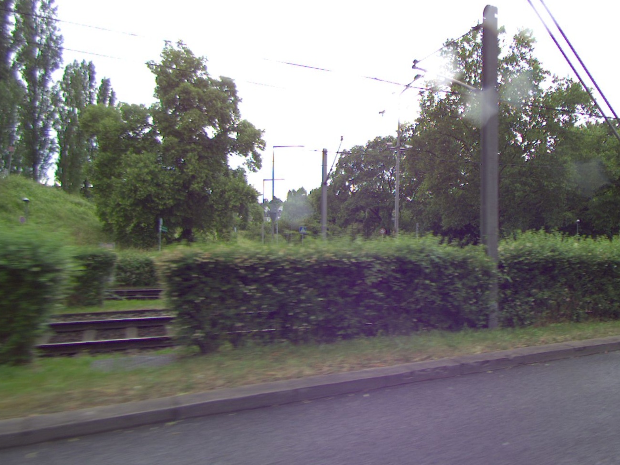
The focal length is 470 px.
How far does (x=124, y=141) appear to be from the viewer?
3580cm

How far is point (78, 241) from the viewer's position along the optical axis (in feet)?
109

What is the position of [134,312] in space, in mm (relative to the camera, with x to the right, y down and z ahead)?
(-3186, 1424, 9075)

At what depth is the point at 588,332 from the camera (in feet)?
21.1

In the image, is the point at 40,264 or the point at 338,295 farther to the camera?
the point at 338,295

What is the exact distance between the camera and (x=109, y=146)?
36.0 meters

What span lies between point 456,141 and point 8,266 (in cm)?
3298

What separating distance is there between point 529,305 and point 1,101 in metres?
41.4

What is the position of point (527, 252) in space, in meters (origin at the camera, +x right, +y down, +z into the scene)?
(3.69, 0.32, 7.57)

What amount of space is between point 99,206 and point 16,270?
112ft

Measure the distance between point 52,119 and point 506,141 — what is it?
4462 cm

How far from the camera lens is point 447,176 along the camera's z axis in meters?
35.9

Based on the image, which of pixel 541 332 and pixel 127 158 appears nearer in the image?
pixel 541 332

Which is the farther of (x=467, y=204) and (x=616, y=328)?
(x=467, y=204)

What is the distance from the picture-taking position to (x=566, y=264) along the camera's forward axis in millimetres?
8015

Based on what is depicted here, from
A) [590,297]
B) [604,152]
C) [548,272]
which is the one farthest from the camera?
[604,152]

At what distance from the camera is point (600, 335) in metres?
6.28

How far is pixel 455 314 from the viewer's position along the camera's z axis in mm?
7345

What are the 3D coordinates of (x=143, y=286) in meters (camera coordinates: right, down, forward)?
(-5.25, 1.67, 15.77)

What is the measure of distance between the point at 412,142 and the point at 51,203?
1090 inches

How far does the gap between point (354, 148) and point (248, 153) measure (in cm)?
2617

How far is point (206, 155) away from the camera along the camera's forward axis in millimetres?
36483

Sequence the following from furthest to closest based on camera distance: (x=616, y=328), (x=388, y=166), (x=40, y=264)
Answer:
1. (x=388, y=166)
2. (x=616, y=328)
3. (x=40, y=264)
